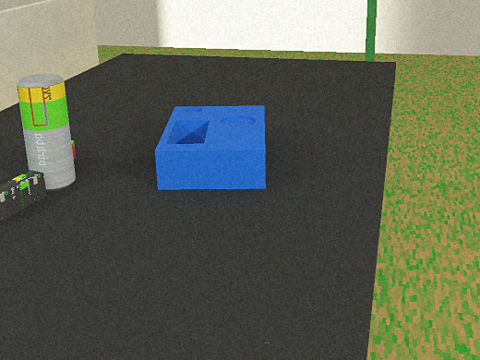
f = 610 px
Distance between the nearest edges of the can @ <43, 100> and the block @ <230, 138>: 4.2 inches
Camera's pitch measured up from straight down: 66 degrees
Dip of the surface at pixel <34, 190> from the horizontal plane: 90 degrees
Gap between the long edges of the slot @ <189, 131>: 1.8 inches
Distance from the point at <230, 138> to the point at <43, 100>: 8.7 inches
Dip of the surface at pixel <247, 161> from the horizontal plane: 90 degrees
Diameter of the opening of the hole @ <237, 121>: 1.9 inches
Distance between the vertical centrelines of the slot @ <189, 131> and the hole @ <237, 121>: 2.8 inches
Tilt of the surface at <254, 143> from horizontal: 0 degrees
